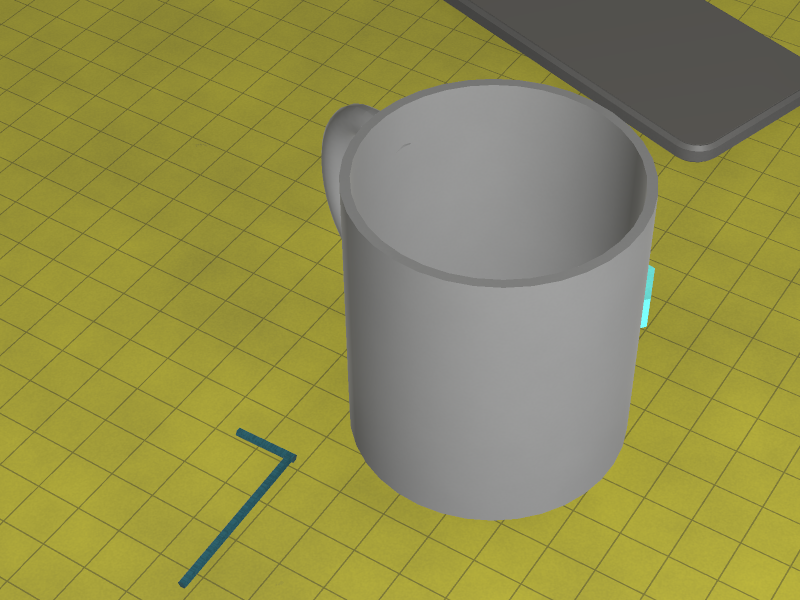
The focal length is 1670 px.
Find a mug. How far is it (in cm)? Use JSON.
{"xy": [490, 352], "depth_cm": 45.2}
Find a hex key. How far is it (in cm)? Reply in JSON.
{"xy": [246, 506], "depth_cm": 50.5}
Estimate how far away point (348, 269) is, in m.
0.47
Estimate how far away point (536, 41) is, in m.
0.66
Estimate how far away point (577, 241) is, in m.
0.53
